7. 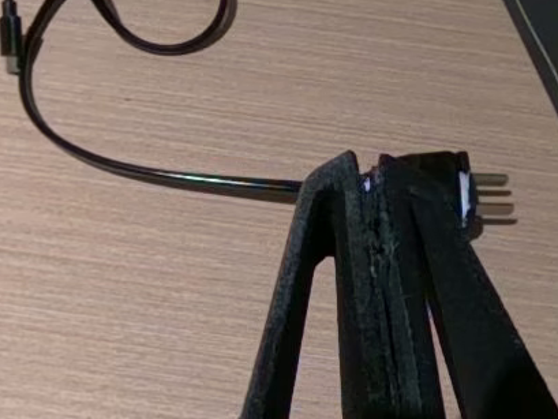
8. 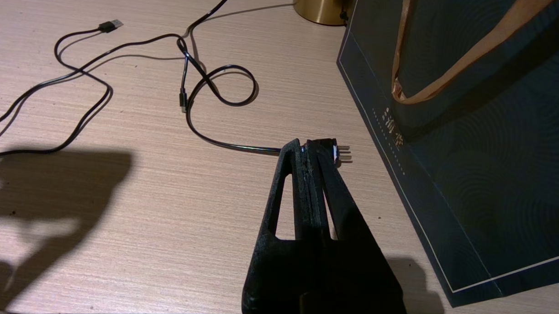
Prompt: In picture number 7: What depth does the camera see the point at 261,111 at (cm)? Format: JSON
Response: {"value_cm": 34.3}

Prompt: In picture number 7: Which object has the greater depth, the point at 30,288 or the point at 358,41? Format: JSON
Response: {"value": "point at 358,41"}

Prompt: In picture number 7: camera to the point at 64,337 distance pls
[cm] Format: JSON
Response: {"value_cm": 28.7}

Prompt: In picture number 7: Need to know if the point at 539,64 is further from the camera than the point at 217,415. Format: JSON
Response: {"value": true}

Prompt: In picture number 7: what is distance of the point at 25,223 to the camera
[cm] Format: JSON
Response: {"value_cm": 31.1}

